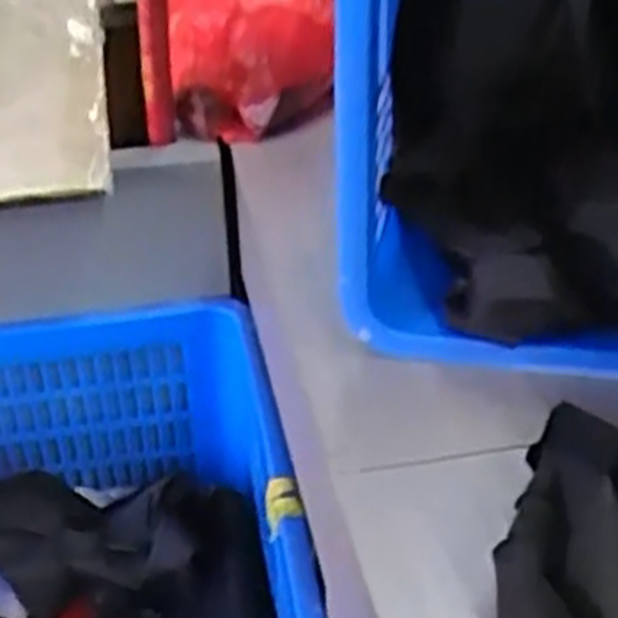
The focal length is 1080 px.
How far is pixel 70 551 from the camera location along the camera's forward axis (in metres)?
0.88

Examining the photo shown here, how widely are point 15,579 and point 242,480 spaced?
0.23m

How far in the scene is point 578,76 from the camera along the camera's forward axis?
2.063 ft

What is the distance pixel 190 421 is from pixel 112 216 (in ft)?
0.68

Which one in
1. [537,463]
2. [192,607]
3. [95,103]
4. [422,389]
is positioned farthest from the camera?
[95,103]

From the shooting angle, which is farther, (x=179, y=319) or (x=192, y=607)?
(x=179, y=319)

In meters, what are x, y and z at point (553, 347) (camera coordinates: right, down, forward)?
(0.139, 0.023, 0.627)

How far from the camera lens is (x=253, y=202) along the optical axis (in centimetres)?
87.4

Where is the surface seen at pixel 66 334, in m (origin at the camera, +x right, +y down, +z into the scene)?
(-0.210, 0.022, 0.918)

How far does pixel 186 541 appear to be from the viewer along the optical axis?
2.849ft

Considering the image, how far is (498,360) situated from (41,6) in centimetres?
66.2

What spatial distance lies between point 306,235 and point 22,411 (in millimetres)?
335

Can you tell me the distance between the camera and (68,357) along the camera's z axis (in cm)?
93.3

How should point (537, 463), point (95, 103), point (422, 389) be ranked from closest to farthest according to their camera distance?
point (537, 463)
point (422, 389)
point (95, 103)

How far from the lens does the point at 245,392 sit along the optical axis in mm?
958

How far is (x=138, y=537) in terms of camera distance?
89.5 centimetres

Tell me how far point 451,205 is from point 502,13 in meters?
0.11

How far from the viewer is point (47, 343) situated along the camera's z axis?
3.021ft

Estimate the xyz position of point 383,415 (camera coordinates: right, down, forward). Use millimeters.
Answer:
(43, 62, 622)

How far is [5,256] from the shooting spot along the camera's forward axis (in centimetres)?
97.9

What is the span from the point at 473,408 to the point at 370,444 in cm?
6.9

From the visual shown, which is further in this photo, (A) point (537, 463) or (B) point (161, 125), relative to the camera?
(B) point (161, 125)

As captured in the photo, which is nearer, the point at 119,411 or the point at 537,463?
the point at 537,463
